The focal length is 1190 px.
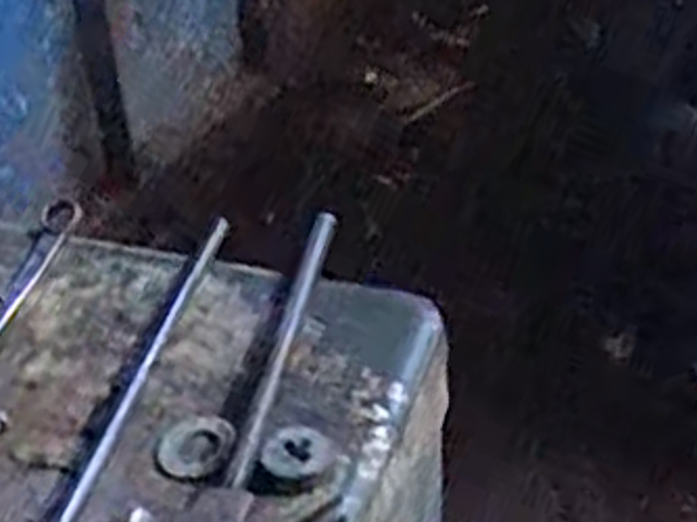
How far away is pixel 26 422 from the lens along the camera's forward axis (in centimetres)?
68.1

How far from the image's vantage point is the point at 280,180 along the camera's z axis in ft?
5.250

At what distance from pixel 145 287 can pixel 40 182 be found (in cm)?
51.3

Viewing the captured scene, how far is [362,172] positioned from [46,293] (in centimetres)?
89.2

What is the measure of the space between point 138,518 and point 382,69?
3.969ft

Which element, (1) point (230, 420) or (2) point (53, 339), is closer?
(1) point (230, 420)

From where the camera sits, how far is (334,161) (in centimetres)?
164.0

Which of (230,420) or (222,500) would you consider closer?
(222,500)

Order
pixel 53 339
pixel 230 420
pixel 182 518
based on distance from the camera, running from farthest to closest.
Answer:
pixel 53 339, pixel 230 420, pixel 182 518

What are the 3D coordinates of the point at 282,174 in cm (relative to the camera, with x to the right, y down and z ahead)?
(-8.8, -11.6, 159.7)

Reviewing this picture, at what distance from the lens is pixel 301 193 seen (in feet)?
5.249

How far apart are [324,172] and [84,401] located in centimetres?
96.8

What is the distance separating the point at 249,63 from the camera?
1.602 meters

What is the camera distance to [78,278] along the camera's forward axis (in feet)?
2.544

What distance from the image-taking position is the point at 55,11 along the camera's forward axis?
1241 mm

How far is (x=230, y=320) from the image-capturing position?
2.393ft

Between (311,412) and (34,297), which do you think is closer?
(311,412)

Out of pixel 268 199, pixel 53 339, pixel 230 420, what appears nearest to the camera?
pixel 230 420

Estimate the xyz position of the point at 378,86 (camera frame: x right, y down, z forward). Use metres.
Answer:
(0.044, -0.251, 1.711)

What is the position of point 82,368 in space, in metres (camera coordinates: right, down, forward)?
(-0.158, 0.064, 0.712)

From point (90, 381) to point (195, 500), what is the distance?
0.445 feet

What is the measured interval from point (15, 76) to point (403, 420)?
72.7cm

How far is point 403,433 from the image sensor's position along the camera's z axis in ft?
2.146
